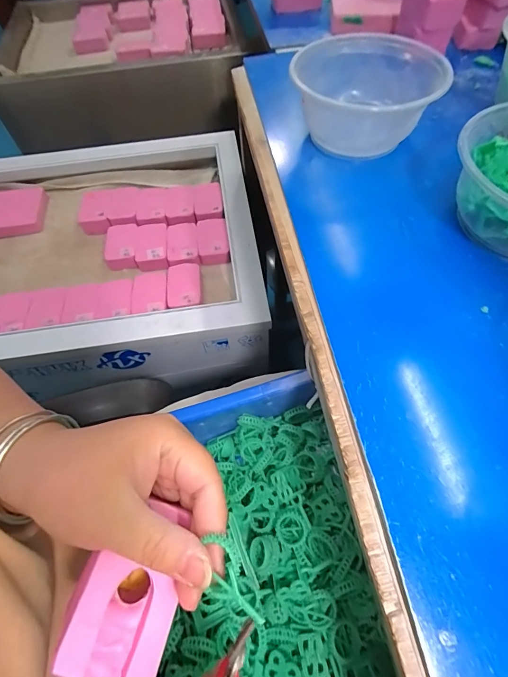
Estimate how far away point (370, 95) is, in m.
0.309
